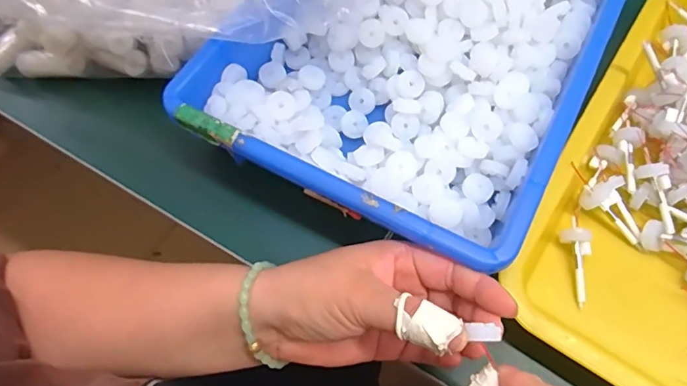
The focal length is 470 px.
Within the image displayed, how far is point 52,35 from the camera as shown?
0.366 metres

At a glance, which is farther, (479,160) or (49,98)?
(49,98)

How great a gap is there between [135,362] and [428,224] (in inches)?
7.73

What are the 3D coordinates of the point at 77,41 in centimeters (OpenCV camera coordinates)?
(-19.8, -11.4, 36.8)

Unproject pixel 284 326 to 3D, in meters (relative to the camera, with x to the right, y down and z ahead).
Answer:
(-0.031, 0.074, 0.262)

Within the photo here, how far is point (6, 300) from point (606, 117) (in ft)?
1.337

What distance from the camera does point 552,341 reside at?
0.261m

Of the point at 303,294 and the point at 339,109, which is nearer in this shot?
the point at 303,294

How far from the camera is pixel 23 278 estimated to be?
32.1cm

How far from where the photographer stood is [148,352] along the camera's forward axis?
0.294 m

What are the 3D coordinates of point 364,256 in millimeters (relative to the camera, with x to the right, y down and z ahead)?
(13, 37, 273)

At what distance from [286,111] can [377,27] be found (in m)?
0.101

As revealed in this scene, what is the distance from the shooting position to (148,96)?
14.94 inches

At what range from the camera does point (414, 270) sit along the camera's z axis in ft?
0.887

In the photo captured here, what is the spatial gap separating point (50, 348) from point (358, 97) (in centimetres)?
25.8

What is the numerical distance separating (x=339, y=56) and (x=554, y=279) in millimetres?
233

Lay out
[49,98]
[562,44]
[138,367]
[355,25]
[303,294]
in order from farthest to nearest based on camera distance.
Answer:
[49,98] > [355,25] > [562,44] > [138,367] > [303,294]

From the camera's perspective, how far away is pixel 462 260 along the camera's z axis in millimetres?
260

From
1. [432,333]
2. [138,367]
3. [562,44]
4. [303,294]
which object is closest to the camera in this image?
[432,333]

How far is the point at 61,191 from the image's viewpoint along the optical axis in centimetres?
123.2

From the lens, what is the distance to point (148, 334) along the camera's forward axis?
29.1 cm

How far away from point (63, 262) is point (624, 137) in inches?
15.69

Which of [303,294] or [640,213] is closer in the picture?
[303,294]
